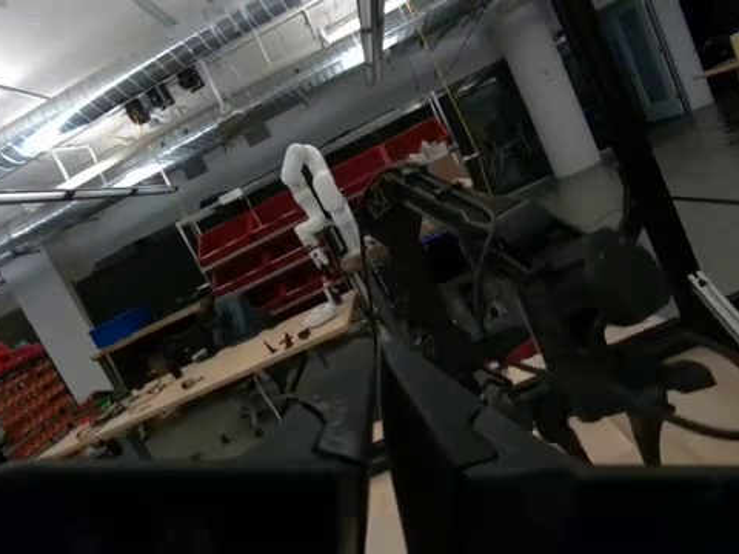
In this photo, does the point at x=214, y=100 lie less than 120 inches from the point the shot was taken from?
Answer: no
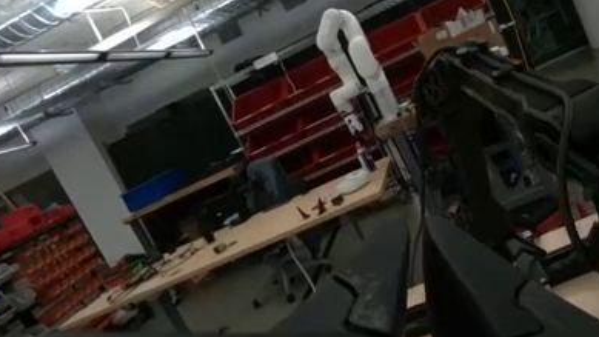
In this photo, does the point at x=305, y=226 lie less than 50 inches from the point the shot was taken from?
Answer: no
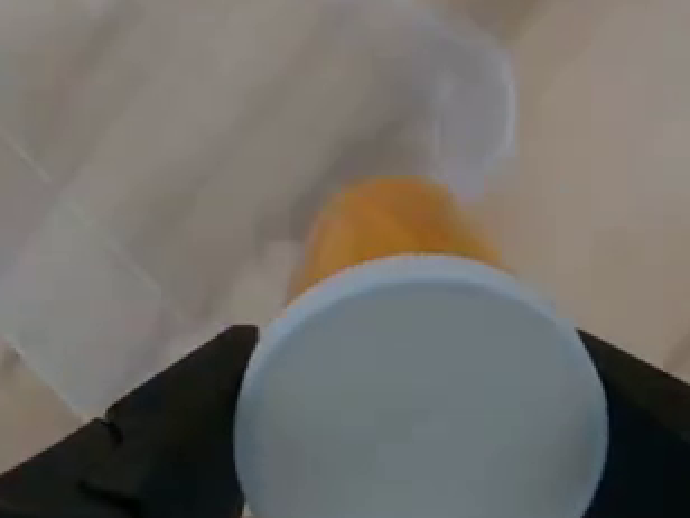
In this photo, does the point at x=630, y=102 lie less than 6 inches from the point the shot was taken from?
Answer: no
